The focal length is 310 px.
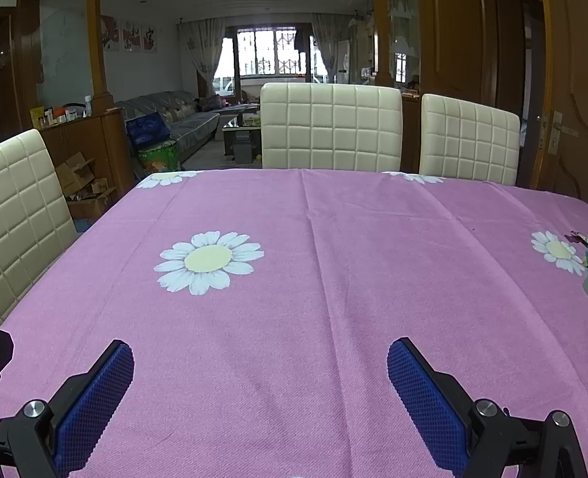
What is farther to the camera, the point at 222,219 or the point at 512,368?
the point at 222,219

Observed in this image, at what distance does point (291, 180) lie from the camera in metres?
0.636

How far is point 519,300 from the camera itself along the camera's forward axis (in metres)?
0.313

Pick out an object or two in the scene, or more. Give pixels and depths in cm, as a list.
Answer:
- cream quilted chairs (331, 127): 81.4 cm

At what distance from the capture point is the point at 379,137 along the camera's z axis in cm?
81.0

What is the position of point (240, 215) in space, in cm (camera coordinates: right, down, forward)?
(-8.4, -3.9, 49.1)

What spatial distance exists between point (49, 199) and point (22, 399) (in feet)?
1.846

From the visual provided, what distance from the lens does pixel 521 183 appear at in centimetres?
98.3

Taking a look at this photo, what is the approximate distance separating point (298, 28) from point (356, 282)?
5.853m

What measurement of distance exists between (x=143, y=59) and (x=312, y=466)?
16.283 ft

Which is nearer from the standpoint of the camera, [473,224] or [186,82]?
[473,224]

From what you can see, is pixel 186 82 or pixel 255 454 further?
pixel 186 82

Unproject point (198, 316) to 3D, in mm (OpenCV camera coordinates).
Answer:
(-94, 77, 293)

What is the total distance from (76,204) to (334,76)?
15.763 ft

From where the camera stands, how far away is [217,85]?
525.5 cm

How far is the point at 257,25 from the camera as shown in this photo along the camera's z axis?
4.700m

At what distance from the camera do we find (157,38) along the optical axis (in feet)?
12.798

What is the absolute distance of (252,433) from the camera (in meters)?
0.189
